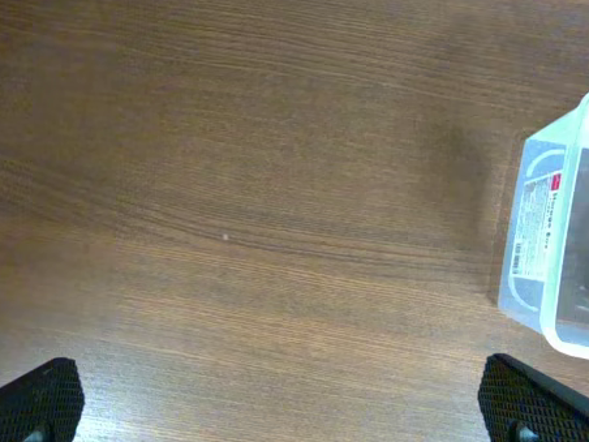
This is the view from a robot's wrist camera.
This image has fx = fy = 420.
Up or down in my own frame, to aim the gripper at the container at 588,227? In the gripper frame, the vertical direction toward the container at 588,227 is down.
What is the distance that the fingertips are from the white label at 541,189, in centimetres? About 29.8 cm from the white label at 541,189.
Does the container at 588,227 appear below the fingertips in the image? No.
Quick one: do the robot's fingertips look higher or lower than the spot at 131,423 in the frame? The robot's fingertips are higher in the frame.
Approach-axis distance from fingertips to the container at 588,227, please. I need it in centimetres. I'd say 26.7 cm.
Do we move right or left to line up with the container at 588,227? Right!
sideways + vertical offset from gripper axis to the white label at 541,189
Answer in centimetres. It's 19.2 cm to the right and 3.9 cm down in the gripper's frame.
